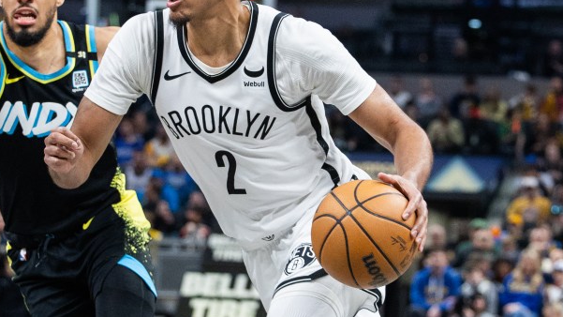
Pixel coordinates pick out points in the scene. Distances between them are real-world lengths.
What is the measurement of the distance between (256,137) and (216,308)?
7452mm

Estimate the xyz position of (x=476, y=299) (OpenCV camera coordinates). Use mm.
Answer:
(2177, 1575, 13031)

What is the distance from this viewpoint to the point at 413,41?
23420 mm

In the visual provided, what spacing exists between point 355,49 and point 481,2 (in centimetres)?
289

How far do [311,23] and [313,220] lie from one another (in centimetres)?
81

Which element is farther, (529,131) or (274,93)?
(529,131)

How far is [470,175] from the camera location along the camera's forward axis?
1879 cm

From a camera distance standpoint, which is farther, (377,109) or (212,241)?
(212,241)

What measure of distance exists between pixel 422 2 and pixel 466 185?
21.7 feet

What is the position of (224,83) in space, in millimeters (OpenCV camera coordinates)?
(-231, -305, 4666)

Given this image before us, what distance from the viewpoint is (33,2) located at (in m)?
5.35

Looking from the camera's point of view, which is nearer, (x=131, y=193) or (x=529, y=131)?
(x=131, y=193)

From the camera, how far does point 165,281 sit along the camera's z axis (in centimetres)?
1457

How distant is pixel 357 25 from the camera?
24.9m

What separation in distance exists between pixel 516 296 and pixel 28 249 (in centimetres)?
888

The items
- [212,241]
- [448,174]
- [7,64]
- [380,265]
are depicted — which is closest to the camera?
[380,265]

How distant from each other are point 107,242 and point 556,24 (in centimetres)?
1958

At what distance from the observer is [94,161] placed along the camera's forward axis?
185 inches

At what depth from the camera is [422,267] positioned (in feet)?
47.3

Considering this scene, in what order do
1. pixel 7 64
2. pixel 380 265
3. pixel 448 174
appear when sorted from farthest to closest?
pixel 448 174 → pixel 7 64 → pixel 380 265

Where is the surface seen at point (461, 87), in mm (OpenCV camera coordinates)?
(3443, -1355, 22225)

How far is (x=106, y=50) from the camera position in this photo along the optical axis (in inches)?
197

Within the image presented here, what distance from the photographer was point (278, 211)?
4835mm
